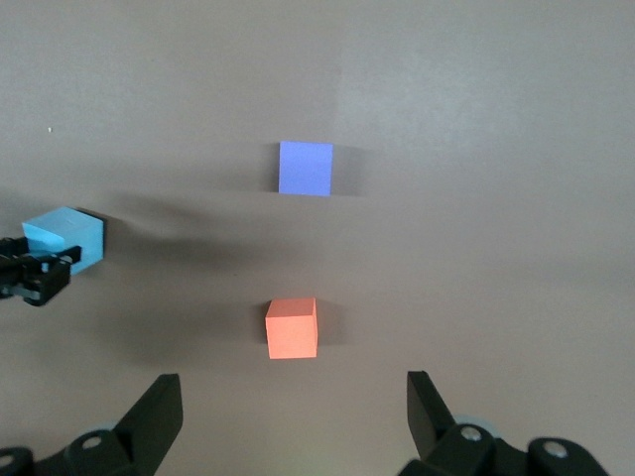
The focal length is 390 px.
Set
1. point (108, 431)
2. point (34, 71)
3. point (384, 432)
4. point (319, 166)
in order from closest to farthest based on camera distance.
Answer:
point (108, 431) → point (319, 166) → point (34, 71) → point (384, 432)

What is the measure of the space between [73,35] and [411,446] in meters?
0.75

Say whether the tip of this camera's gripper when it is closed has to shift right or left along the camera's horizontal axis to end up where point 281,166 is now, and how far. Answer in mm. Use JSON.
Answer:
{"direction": "left", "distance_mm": 34}

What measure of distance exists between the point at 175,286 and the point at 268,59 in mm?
332

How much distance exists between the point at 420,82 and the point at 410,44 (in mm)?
46

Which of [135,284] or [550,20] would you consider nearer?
[550,20]

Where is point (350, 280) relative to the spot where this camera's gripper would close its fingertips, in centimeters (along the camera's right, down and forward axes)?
(5.4, -0.3, 37.6)

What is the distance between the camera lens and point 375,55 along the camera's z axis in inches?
18.18

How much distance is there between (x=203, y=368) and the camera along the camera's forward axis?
584 millimetres

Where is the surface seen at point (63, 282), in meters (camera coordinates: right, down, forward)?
(-0.292, 0.049, 0.434)

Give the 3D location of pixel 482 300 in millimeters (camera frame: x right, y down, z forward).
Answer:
(230, 87, 542)

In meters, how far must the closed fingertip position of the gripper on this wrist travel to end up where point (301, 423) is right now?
0.50

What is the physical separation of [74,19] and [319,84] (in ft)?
1.00

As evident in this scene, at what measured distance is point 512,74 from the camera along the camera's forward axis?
1.519 ft

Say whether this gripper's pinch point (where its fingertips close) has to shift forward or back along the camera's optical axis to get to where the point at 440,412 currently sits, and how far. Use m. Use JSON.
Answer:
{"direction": "back", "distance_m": 0.047}

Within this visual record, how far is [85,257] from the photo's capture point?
48.9 centimetres

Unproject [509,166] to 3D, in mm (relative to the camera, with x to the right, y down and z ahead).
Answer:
(244, -95, 492)

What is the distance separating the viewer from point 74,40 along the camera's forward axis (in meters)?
0.47

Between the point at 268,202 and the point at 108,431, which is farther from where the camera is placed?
the point at 268,202

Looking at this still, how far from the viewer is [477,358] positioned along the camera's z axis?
22.26 inches

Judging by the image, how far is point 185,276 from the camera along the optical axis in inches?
21.41

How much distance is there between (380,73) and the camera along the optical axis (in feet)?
1.53

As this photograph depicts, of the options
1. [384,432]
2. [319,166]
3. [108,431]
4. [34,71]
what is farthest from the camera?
[384,432]

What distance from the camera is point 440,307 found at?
54.6cm

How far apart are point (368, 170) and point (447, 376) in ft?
1.09

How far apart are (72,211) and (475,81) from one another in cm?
53.9
